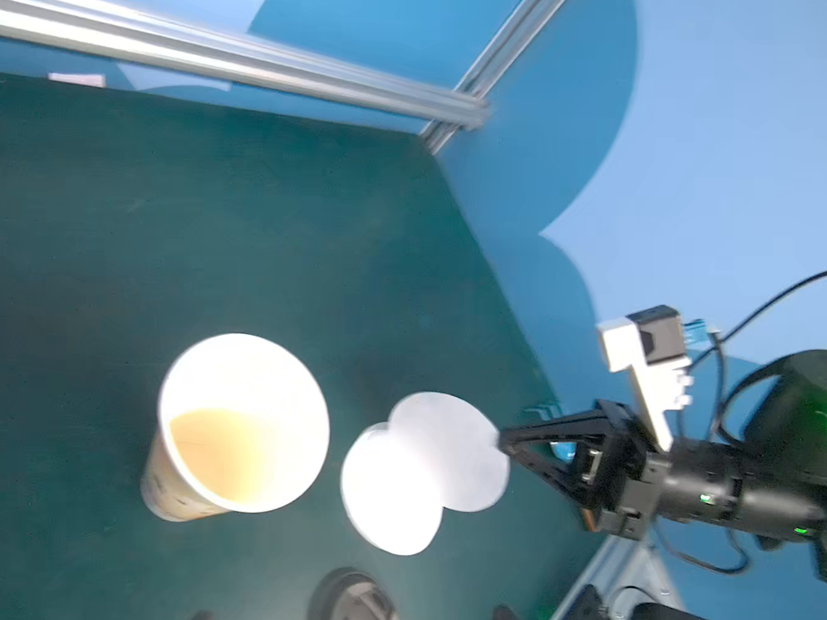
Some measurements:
Query: how to center the jaws on the black lid @ x=350, y=614? left or right, up or down, how much
Result: 0.004 m to the left and 0.253 m down.
Query: How far in the gripper's pointing direction does the black lid @ x=350, y=614 lie beyond the fingertips?
Result: Approximately 0.169 m.
